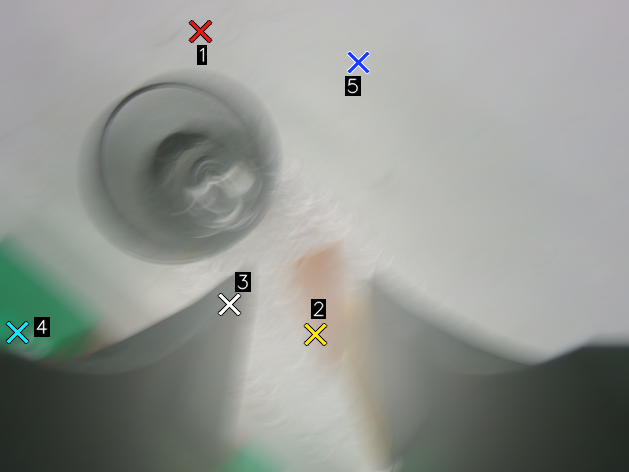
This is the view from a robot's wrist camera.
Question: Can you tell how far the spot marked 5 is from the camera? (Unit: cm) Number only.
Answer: 29.1

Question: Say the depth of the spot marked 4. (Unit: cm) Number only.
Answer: 20.6

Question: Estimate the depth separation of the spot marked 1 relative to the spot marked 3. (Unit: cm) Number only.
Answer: 17.2

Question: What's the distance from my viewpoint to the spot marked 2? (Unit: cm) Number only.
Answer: 14.9

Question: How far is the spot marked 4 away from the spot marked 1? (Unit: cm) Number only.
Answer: 23.1

